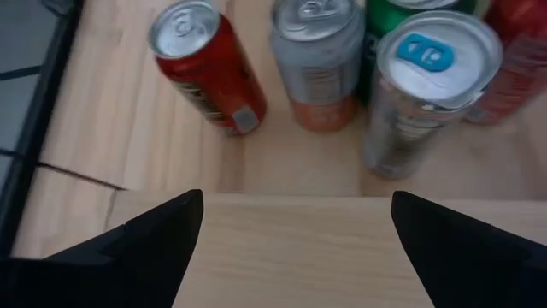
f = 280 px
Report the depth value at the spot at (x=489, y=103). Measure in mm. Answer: 210
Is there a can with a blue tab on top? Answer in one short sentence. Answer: Yes, one of the cans has a blue tab.
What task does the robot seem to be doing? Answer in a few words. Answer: Reaching for drink cans
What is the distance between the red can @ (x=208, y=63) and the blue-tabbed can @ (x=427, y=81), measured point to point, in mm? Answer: 138
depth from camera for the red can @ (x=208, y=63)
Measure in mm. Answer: 193
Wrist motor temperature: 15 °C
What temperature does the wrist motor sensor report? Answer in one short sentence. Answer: The wrist motor temperature is 15 °C.
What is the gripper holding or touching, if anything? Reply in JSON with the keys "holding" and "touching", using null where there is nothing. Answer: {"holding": null, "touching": null}
